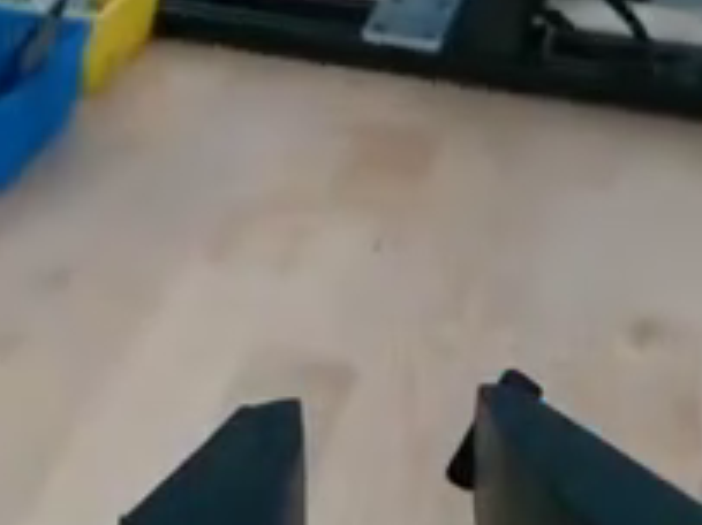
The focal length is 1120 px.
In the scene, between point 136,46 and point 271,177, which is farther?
point 136,46

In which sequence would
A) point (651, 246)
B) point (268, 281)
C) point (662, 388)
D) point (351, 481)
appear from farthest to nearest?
point (651, 246) > point (268, 281) > point (662, 388) > point (351, 481)

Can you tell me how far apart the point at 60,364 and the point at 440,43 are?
0.35m

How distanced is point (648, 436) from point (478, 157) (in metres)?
0.22

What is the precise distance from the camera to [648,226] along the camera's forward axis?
580 millimetres

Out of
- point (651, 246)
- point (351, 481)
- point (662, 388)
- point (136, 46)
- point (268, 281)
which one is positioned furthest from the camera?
point (136, 46)

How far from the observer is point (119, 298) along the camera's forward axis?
501 mm

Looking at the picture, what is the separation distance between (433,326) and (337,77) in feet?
0.82

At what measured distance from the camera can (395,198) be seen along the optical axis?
23.10 inches

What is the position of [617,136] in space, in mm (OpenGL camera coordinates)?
(153, 74, -660)

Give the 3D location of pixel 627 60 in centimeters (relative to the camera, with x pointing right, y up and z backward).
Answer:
(16.9, 12.5, -70.0)

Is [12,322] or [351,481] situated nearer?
[351,481]

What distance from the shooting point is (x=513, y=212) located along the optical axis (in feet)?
1.92

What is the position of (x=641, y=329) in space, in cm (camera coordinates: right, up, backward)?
(12.8, -3.0, -50.9)

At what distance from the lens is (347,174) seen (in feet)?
1.98

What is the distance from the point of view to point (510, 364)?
0.48 metres

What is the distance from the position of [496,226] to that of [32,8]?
299mm

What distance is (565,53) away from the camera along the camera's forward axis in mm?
711

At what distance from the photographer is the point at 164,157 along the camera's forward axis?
605 mm

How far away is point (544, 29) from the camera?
70.8 centimetres

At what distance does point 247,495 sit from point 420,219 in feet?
1.62

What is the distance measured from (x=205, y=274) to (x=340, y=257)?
0.218 ft

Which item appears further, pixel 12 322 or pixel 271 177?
pixel 271 177
